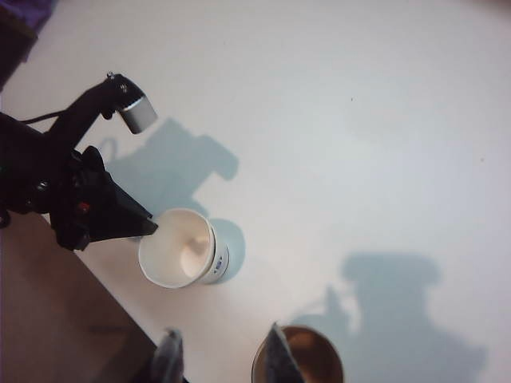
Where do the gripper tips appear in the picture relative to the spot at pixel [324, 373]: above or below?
above
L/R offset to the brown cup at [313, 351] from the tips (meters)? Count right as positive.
0.059
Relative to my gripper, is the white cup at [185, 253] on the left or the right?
left
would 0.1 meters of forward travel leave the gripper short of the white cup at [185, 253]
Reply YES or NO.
YES
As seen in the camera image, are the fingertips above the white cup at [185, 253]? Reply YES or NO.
NO
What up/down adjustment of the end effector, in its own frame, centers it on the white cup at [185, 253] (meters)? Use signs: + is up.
-0.201
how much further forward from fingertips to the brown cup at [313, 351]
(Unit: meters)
0.168
